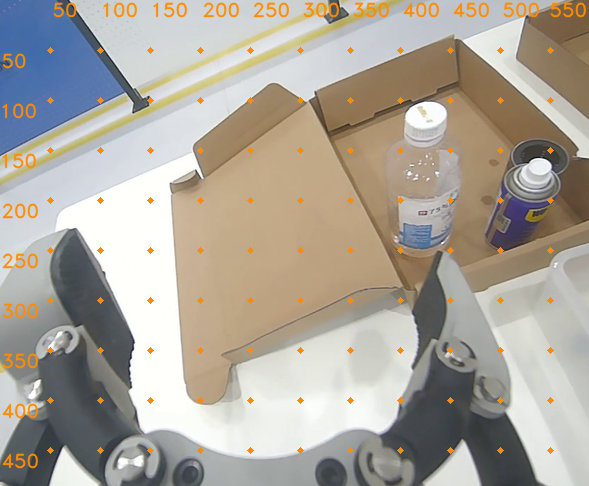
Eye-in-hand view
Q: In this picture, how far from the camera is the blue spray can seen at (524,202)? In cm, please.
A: 31
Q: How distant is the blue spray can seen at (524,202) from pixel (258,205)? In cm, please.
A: 29
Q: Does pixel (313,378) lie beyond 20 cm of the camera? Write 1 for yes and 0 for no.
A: 1
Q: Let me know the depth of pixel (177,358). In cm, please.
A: 41
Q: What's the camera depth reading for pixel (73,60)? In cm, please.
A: 200
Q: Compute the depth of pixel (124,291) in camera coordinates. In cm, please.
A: 49
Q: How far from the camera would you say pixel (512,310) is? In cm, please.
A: 36
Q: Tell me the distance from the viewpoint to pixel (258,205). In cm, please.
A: 46
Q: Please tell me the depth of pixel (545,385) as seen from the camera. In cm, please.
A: 32
